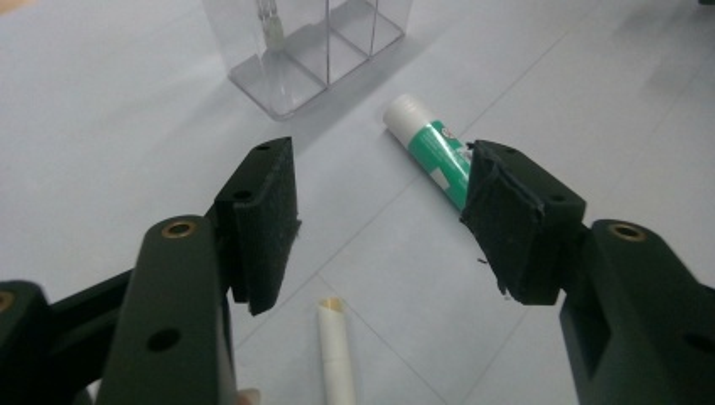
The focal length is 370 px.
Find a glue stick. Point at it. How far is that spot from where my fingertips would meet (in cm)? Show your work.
Where the fingertips would meet: pixel (373, 186), depth ~ 10.8 cm
Glue stick: pixel (429, 151), depth ~ 20.5 cm
Ahead = object depth - fingertip depth = 20.5 - 10.8 = 9.7 cm
Right of the fingertips ~ 3.5 cm
Down from the fingertips ~ -2.4 cm
Distance = sqrt(ahead**2 + right**2 + down**2) = sqrt(9.7**2 + 3.5**2 + (-2.4)**2) = 10.6 cm
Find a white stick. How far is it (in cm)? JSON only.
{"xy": [336, 355], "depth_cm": 16.6}
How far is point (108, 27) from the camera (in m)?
0.26
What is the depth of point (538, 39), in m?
0.28
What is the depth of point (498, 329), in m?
0.18
